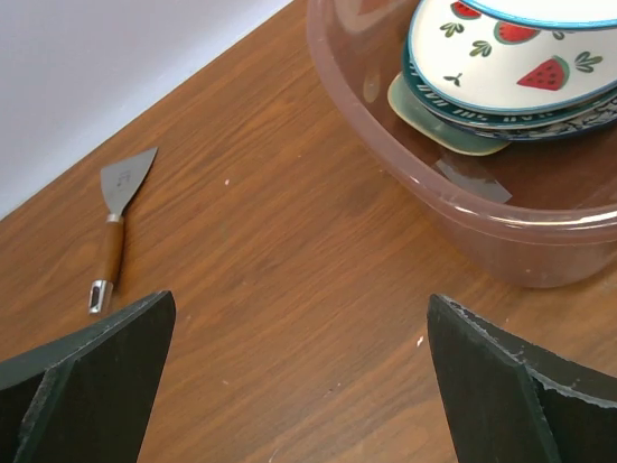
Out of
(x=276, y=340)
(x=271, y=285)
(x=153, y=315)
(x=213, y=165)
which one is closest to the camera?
(x=153, y=315)

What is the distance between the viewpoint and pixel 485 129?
33.4 cm

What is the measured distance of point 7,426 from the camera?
70mm

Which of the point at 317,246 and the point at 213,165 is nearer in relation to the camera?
the point at 317,246

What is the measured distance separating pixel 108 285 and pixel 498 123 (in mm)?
404

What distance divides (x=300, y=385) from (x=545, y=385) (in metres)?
0.307

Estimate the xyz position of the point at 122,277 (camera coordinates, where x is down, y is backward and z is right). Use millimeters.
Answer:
(51, -486, -205)

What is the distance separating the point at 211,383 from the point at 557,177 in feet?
1.135

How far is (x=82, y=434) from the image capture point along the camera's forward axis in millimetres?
92

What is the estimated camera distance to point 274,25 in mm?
589

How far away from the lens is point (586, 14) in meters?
0.189

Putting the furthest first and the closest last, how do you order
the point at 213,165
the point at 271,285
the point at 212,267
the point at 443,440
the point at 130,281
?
1. the point at 213,165
2. the point at 130,281
3. the point at 212,267
4. the point at 271,285
5. the point at 443,440

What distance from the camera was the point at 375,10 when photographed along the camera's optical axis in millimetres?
381

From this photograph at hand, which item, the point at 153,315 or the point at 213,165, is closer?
the point at 153,315

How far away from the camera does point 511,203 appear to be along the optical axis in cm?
35.7

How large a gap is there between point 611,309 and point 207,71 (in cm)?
53.7

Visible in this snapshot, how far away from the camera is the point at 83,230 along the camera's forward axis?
0.545 meters

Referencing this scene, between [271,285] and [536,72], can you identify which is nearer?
[536,72]

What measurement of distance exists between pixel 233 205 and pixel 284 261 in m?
0.098

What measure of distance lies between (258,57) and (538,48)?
13.75 inches

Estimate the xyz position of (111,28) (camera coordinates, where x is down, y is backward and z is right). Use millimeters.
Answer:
(-255, -553, -248)

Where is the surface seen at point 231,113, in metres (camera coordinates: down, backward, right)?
(-0.145, -0.540, -0.095)

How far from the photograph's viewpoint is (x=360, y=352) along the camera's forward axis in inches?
13.92
